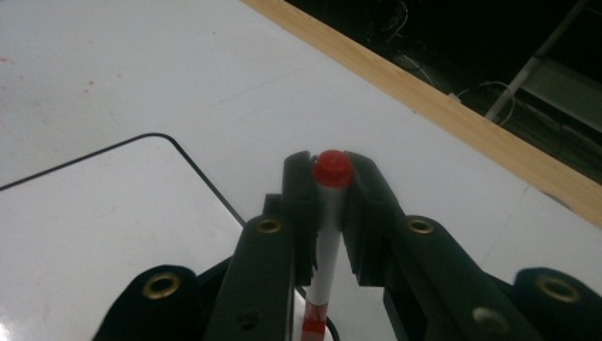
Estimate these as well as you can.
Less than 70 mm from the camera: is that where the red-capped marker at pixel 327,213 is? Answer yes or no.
No
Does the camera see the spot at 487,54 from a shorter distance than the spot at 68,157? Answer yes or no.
No
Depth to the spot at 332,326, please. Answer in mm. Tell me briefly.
I'd estimate 166 mm.
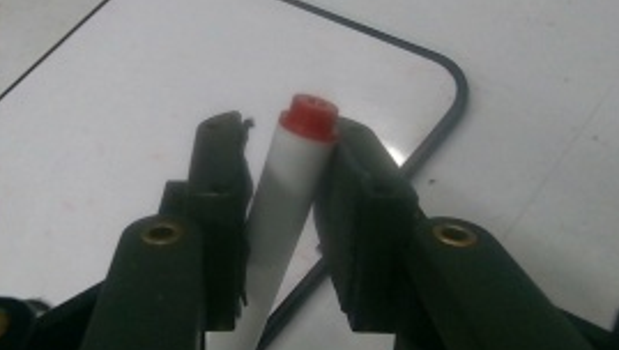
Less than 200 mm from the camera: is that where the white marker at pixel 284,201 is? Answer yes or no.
Yes
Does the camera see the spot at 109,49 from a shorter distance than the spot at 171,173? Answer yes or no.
No
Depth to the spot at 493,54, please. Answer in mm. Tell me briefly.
I'd estimate 182 mm.
